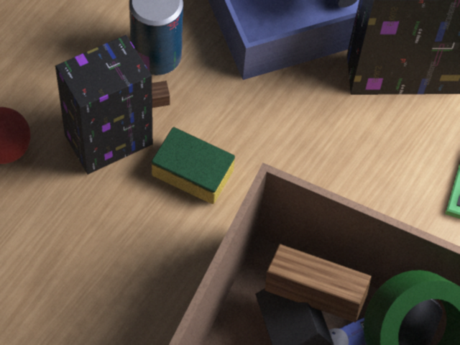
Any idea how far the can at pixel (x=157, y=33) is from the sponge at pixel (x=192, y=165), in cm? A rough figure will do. ~17 centimeters
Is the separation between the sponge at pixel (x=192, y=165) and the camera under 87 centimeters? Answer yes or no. No
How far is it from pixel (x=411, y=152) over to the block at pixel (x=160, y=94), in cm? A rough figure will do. ~33 centimeters
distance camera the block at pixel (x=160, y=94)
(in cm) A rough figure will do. ~162 centimeters
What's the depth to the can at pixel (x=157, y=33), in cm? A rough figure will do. ~157 centimeters
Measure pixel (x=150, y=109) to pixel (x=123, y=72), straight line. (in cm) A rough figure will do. ~8 centimeters
